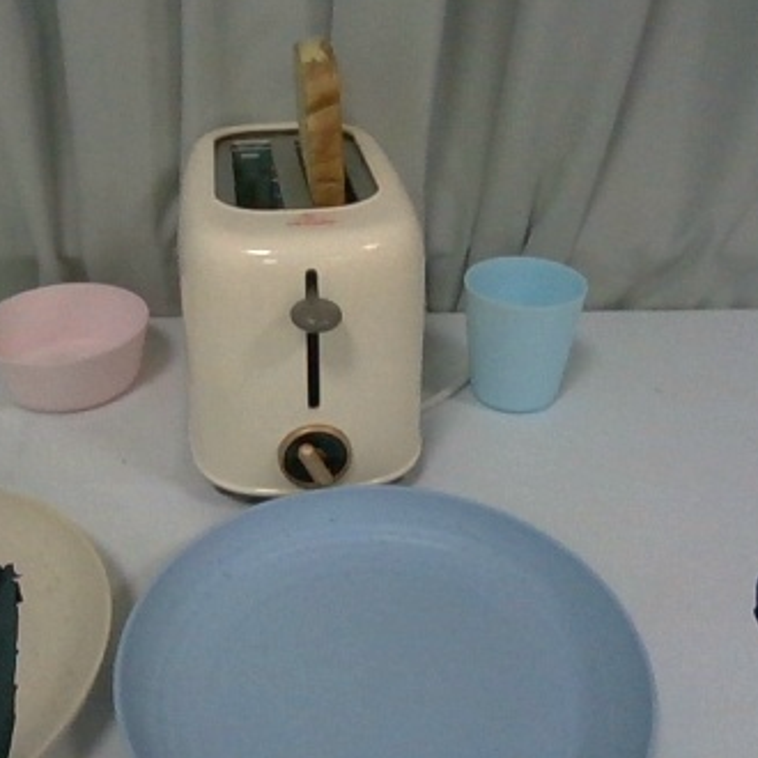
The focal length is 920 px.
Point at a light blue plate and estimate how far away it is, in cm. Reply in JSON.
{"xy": [382, 690], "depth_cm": 40.1}
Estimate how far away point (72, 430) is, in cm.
60.0
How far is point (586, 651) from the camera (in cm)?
40.4
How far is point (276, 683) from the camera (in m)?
0.406
